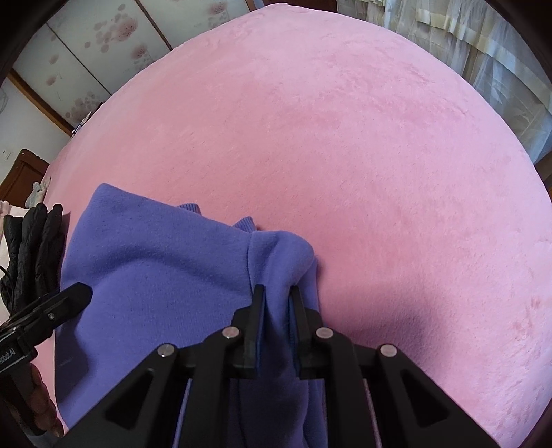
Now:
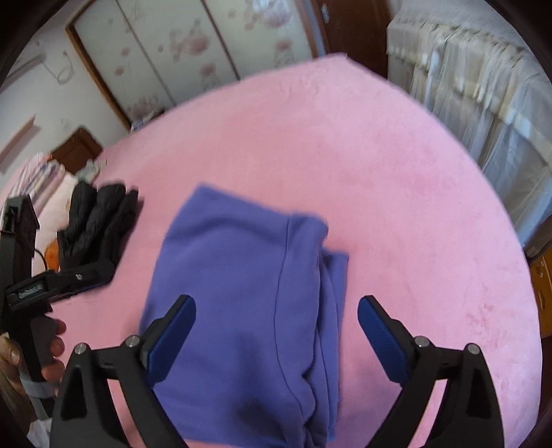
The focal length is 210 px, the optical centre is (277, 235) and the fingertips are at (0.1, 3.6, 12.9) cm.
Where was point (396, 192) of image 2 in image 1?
[381, 126]
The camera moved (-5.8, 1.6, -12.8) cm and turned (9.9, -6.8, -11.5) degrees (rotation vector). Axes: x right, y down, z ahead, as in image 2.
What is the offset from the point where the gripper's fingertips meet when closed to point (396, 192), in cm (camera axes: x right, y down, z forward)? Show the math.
Same point in image 1: (381, 126)
Lens distortion: too large to triangulate
Estimated depth ≈ 27.6 cm
Right of the camera ≈ 18.1 cm
Down from the camera ≈ -6.5 cm
From the fingertips = (right, down, depth) - fingertips = (18.1, -6.5, 27.6) - (0.1, 3.6, 12.9) = (18.0, -10.1, 14.7) cm
Would the fingertips close on that exact spot? no
